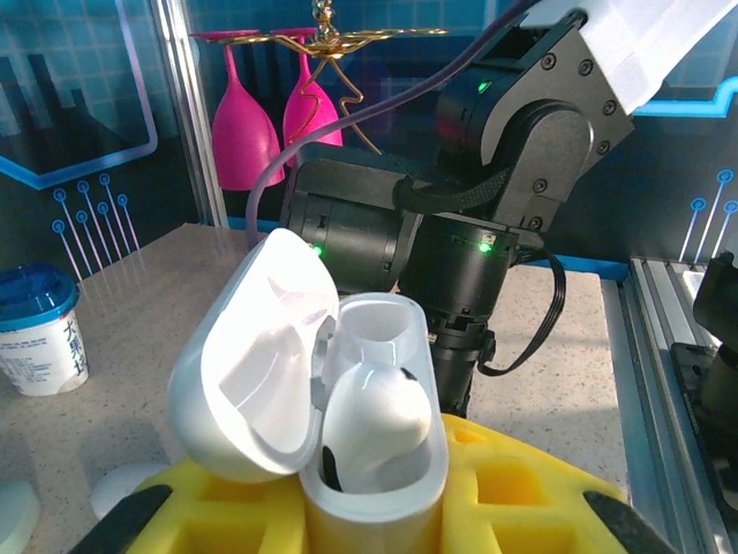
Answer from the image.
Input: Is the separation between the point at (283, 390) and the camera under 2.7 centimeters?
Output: No.
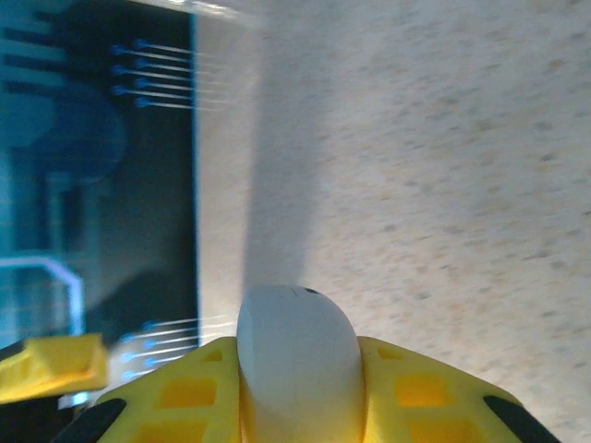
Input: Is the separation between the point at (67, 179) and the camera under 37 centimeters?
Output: No.
